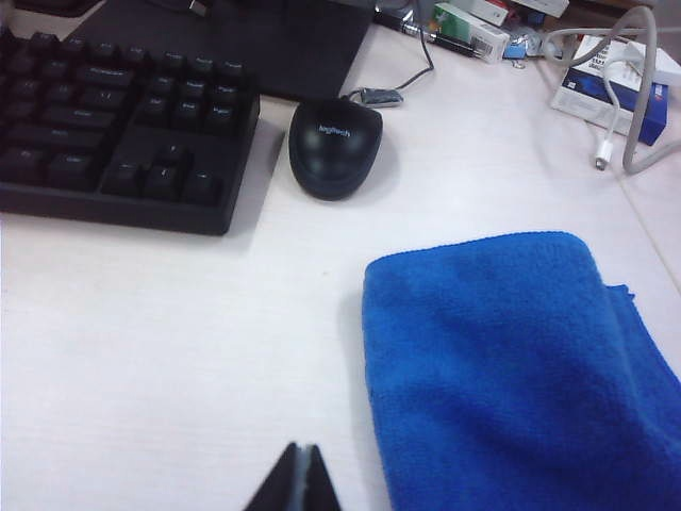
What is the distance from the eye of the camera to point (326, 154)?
30.2 cm

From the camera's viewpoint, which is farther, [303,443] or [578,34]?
[578,34]

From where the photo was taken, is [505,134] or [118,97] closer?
[118,97]

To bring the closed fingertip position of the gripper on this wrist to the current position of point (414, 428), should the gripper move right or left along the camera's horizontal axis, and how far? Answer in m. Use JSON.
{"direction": "right", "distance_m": 0.035}

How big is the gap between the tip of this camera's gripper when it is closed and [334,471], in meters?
0.11

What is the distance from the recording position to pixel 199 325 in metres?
0.23

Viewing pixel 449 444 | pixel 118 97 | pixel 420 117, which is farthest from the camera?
pixel 420 117

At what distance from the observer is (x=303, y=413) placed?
21.1 cm

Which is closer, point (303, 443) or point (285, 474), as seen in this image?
point (285, 474)

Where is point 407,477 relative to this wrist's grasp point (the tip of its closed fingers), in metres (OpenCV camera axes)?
(0.031, 0.046, 0.089)

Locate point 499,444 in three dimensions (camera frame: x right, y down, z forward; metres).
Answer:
(0.058, 0.072, 0.187)

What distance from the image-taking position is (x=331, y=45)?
0.46 m

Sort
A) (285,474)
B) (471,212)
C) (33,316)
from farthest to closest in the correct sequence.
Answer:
(471,212) > (33,316) > (285,474)

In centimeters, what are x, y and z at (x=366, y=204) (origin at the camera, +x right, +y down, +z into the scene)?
(1.1, -3.4, 31.7)

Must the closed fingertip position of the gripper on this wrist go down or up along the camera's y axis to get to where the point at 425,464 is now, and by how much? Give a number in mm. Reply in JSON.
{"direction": "down", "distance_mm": 42}

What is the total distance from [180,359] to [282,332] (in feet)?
0.16

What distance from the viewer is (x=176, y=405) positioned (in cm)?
20.5

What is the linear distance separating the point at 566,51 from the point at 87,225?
1.745 ft

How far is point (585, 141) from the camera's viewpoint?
42.5cm

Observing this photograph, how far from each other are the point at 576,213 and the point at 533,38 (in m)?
0.30

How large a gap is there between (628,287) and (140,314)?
0.885 ft

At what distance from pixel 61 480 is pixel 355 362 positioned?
4.97 inches

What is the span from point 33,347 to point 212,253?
0.304 ft

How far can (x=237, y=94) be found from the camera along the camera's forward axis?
31.0cm

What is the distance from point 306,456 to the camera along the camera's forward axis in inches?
7.79

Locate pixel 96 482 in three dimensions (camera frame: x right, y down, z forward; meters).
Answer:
(-0.094, 0.084, 0.180)

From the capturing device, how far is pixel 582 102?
1.459 feet
